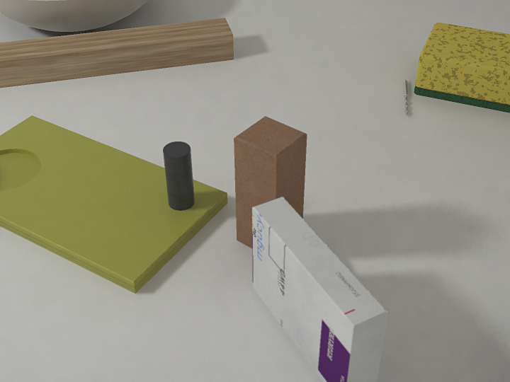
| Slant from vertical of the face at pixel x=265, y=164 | 0 degrees |
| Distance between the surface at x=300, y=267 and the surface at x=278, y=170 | 0.068 m |
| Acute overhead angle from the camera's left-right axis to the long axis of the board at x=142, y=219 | 32 degrees |
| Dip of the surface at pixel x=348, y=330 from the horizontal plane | 90 degrees |
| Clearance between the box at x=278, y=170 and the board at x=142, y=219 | 0.025 m |
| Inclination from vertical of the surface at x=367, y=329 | 0 degrees |
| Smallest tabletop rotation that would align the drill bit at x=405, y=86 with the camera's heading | 8 degrees |
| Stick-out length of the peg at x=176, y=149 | 0.042 m |
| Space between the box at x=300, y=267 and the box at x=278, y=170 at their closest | 0.013 m |
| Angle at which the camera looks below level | 39 degrees |
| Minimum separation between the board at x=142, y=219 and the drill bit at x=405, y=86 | 0.170 m |
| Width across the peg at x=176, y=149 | 0.017 m |
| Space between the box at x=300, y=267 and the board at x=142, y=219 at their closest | 0.055 m |
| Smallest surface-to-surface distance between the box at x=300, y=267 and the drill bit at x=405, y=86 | 0.200 m |
